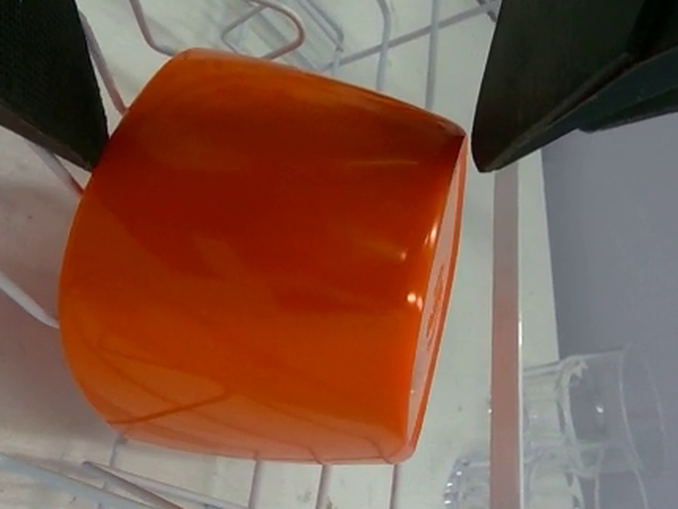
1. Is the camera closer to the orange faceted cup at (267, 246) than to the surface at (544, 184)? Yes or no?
yes
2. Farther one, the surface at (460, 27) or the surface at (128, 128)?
the surface at (460, 27)
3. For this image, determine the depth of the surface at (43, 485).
7.4 in
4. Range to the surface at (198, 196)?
5.3 in
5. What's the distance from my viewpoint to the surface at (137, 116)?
5.7 in
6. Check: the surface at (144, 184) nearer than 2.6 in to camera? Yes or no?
no
